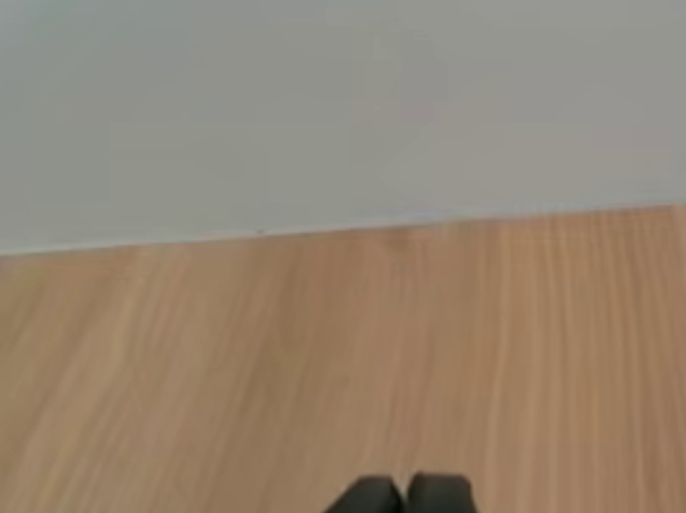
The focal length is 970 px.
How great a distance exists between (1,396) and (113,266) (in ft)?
0.29

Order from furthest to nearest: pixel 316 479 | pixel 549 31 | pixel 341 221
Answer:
pixel 341 221
pixel 549 31
pixel 316 479

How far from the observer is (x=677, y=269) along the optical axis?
403 millimetres

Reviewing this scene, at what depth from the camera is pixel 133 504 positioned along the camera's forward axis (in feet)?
1.23

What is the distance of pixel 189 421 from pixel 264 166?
0.13 metres

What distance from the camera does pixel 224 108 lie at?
45.3 cm

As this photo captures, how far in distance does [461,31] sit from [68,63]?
0.17 meters

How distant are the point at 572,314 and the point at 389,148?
11.7 cm

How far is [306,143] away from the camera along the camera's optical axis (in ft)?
1.50

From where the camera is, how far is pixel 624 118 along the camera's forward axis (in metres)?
0.42

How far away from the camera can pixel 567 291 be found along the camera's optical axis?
1.338ft

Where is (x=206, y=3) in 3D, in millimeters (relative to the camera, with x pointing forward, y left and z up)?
(421, 55, 106)

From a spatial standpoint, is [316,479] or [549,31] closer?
[316,479]

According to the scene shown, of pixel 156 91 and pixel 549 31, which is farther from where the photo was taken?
pixel 156 91

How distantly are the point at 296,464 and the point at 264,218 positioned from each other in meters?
0.15

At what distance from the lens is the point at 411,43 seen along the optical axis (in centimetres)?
41.4

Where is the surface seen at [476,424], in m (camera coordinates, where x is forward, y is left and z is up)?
(0.362, -0.051, -0.063)

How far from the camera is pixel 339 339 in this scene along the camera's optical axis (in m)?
0.42

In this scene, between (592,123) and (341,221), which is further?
(341,221)

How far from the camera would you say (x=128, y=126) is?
46.9cm

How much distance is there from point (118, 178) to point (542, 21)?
21.9 cm

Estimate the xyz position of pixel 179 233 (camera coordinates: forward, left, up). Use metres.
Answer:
(0.506, 0.079, 0.011)

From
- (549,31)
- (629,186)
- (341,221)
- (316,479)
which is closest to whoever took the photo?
(316,479)
